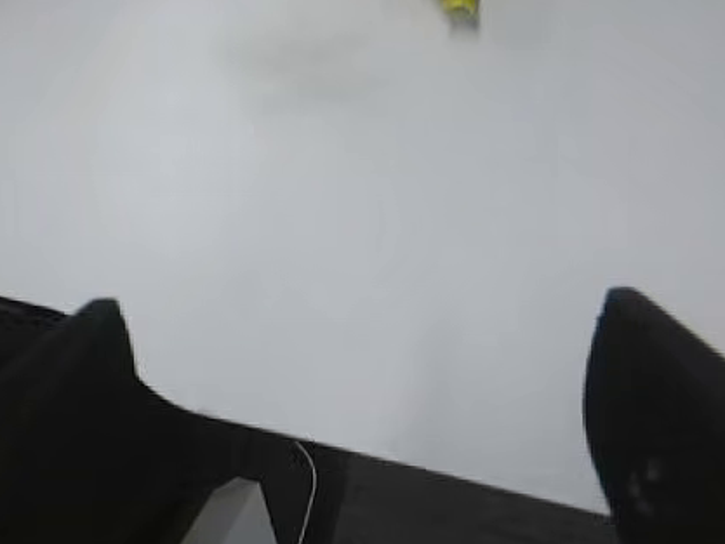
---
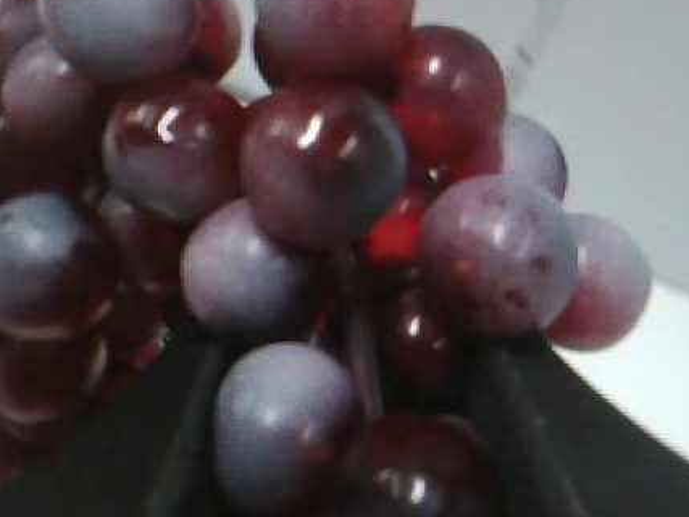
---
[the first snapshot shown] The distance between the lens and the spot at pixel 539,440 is 30.5 cm.
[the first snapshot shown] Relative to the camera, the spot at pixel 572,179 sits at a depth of 30.6 cm.
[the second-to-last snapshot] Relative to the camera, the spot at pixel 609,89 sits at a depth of 30.6 cm.
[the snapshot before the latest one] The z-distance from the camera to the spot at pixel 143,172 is 30.8 cm.
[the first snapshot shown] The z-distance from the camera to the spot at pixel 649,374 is 10.0 cm.
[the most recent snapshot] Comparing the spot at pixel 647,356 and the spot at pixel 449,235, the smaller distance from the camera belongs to the spot at pixel 449,235.
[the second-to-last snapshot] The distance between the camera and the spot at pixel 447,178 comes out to 30.7 cm.
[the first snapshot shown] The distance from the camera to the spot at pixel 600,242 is 30.6 cm.
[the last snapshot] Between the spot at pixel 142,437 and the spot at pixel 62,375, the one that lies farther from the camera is the spot at pixel 62,375.
